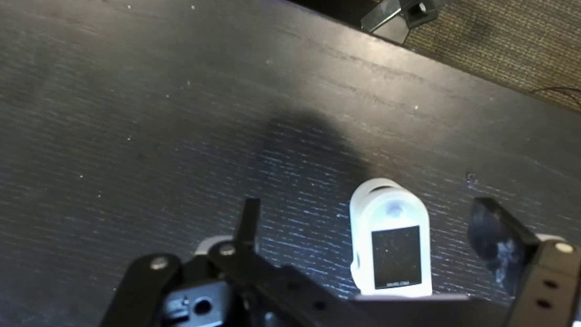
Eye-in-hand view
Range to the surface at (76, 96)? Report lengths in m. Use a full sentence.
The surface at (76, 96) appears at a camera distance of 0.209 m.
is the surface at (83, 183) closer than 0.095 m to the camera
nope
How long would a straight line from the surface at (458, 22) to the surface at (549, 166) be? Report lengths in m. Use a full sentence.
A string stretched from the surface at (458, 22) to the surface at (549, 166) would measure 0.901 m.
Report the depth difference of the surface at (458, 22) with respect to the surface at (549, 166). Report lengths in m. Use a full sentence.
The distance from the camera to the surface at (458, 22) minus the distance to the surface at (549, 166) comes out to 0.774 m.
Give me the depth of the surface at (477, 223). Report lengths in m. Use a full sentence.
The surface at (477, 223) is at a depth of 0.154 m.
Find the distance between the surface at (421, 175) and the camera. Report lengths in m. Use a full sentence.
The camera sees the surface at (421, 175) at a depth of 0.224 m.
